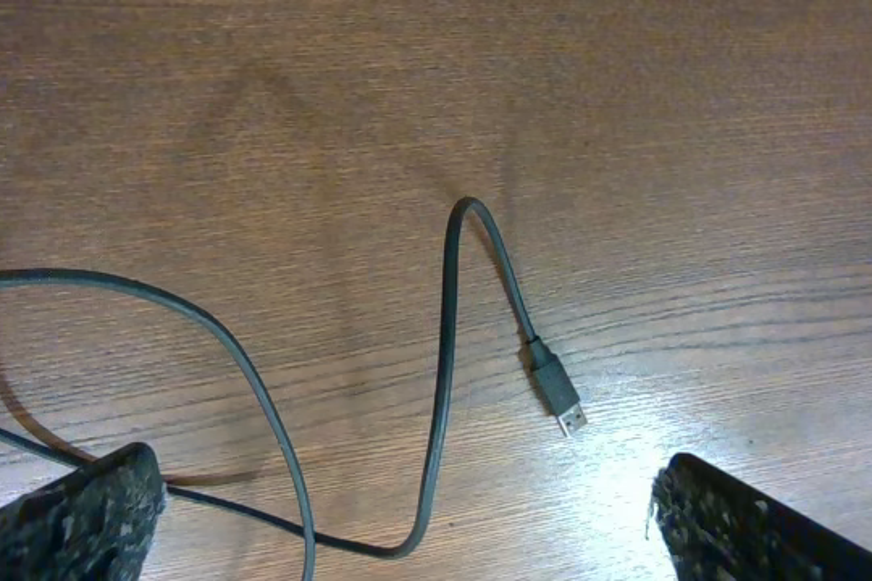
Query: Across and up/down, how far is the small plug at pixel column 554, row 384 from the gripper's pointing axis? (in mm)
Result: 61 millimetres to the right, then 71 millimetres down
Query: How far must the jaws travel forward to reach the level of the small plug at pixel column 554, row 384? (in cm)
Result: about 12.5 centimetres
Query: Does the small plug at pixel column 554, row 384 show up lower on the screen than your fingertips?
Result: no
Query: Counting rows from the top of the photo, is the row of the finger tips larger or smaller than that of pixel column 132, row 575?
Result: smaller
